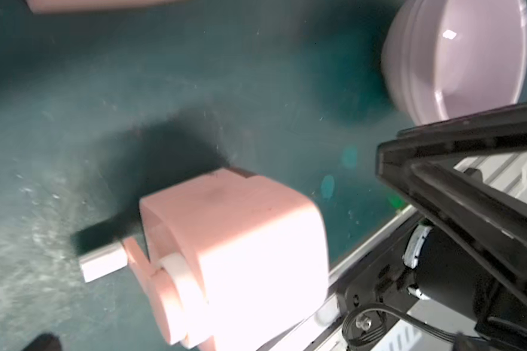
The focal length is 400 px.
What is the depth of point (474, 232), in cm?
15.5
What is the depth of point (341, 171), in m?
0.288
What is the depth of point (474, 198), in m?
0.156
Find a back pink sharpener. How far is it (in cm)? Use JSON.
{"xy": [231, 275], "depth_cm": 15.5}
